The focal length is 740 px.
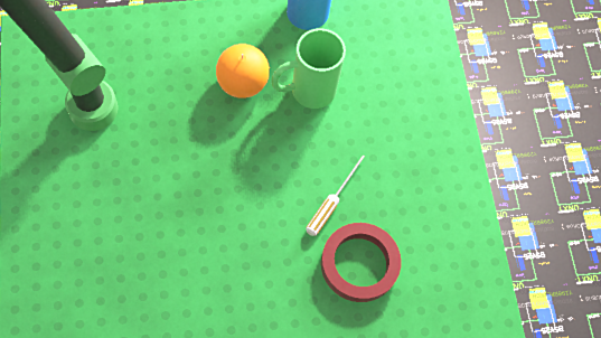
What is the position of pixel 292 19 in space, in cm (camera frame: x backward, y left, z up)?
(-117.6, 1.3, 23.4)

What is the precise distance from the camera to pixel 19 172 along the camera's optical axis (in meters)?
1.055

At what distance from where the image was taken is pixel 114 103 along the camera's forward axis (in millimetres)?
1077

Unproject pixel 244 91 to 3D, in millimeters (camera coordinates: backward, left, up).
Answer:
(-1082, 82, 113)

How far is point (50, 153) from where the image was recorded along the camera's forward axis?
107.0 cm

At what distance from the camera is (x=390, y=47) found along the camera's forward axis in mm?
1181

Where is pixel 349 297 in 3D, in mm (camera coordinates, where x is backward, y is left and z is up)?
(-1000, -67, -174)

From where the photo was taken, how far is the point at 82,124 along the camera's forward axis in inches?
42.10

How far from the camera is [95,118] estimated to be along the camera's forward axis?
3.478 feet

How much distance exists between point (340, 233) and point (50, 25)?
46.5 cm

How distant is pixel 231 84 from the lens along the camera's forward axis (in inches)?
42.36

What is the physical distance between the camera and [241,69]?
106.7 cm

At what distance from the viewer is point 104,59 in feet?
3.734
